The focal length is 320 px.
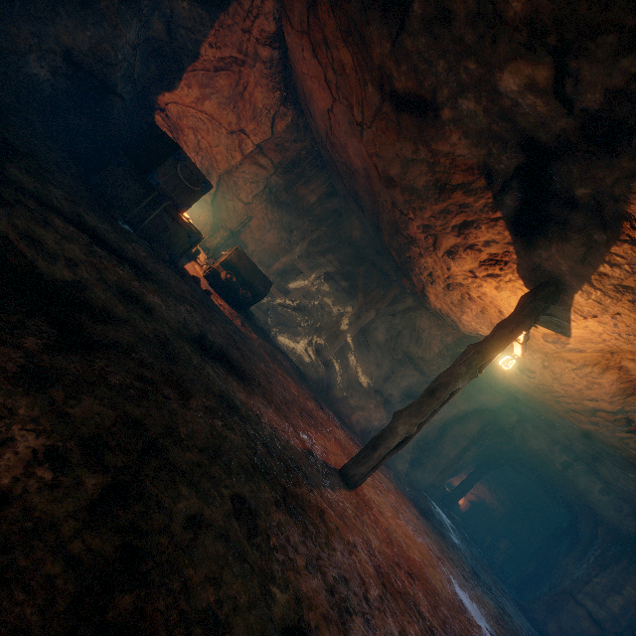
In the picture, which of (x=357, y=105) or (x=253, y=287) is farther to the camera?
(x=253, y=287)

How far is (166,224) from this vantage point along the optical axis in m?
6.45

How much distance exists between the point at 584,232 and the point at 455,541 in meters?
10.2

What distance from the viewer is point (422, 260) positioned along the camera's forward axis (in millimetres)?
7879

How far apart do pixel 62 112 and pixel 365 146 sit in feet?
20.4

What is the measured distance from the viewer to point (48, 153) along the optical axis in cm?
518

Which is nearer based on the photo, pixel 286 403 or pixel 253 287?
pixel 286 403

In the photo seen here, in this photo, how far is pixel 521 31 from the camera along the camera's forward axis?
2953 mm

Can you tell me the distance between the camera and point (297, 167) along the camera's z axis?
10.8 meters

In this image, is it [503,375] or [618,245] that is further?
[503,375]

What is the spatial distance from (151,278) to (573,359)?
868 centimetres

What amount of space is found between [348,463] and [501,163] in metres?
5.13

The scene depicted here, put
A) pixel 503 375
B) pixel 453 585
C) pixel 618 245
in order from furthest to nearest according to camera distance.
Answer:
pixel 503 375 → pixel 453 585 → pixel 618 245

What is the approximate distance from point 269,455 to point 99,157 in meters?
7.27

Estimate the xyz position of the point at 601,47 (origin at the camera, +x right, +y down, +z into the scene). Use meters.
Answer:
(2.32, -2.22, 2.60)

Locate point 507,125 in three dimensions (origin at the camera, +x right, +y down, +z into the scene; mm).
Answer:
(2395, -2433, 4023)

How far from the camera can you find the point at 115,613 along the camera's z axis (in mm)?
1165

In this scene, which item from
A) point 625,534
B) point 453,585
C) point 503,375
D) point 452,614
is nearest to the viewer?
point 452,614

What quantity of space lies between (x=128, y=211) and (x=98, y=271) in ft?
12.2

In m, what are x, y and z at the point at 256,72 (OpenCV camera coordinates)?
(-1.53, -6.15, 7.95)

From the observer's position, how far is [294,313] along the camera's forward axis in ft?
37.4

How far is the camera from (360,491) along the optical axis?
5434 millimetres

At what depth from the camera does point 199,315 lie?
5.12m
